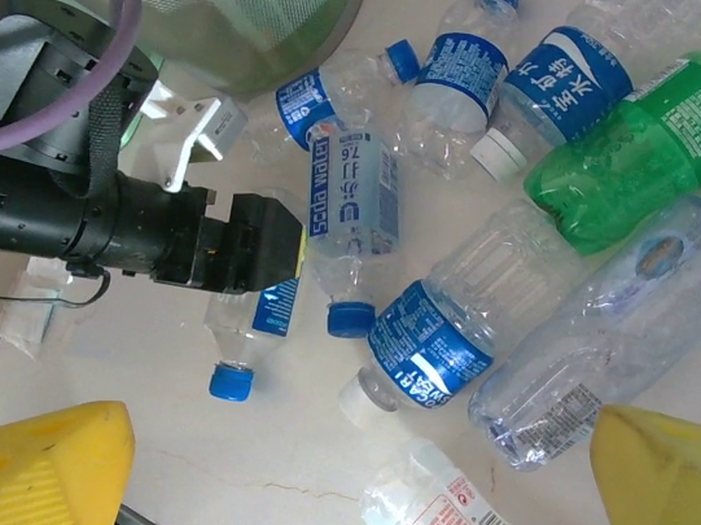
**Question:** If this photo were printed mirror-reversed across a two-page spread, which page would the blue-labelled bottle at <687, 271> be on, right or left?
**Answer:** Left.

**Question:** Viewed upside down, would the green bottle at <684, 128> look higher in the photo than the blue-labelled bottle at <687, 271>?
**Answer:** No.

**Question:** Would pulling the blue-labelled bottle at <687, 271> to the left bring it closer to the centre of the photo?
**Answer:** Yes.

